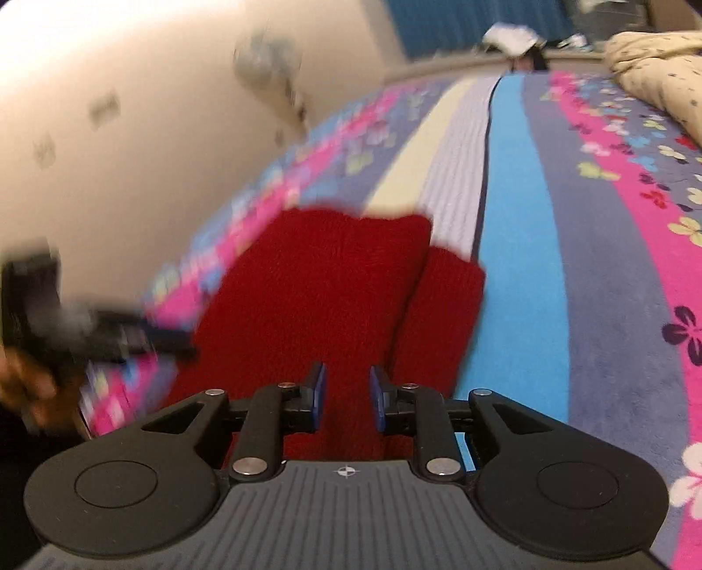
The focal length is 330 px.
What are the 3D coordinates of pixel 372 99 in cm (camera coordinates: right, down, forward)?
(11.4, -91.6, 136.0)

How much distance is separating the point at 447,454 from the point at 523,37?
2.189 meters

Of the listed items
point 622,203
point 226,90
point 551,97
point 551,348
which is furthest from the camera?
point 226,90

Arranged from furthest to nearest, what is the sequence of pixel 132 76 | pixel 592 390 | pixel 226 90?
pixel 226 90
pixel 132 76
pixel 592 390

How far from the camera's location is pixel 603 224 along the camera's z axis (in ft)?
1.029

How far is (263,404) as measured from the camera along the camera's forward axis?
84 mm

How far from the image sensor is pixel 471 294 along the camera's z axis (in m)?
0.273

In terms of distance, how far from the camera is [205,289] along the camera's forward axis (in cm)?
52.6

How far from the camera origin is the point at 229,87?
1.683m

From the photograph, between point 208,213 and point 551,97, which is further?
point 208,213

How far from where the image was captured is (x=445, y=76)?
165.3 centimetres

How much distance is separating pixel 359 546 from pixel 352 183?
0.657 metres

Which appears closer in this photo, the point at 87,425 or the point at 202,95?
the point at 87,425

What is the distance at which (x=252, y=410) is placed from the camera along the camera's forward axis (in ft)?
0.263

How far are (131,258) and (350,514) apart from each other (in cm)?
165.0

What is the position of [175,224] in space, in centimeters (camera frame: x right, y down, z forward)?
(-89.1, -35.9, 151.6)

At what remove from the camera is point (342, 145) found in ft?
2.951

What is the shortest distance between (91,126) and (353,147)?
49.73 inches

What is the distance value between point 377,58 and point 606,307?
209.6 cm

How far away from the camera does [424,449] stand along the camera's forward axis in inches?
2.47

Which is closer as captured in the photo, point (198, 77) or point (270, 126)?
point (198, 77)

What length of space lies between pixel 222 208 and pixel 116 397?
1562 millimetres

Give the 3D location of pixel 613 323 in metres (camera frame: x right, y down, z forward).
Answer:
(0.239, 0.027, 0.226)
